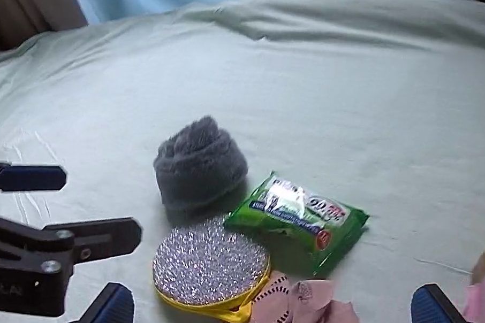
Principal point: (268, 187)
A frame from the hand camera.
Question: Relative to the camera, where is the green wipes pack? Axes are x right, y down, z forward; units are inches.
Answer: [0.8, 0.9, 10.0]

